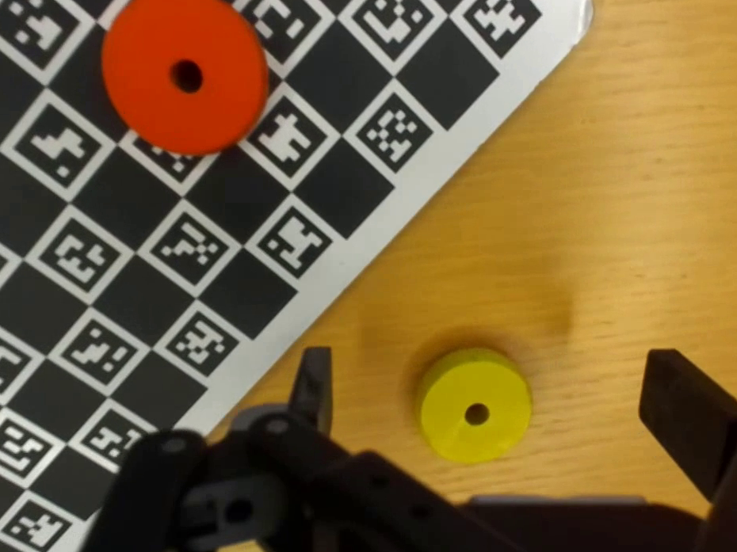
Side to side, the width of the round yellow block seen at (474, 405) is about 3.5cm.
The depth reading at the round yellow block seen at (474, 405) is 18.3cm.
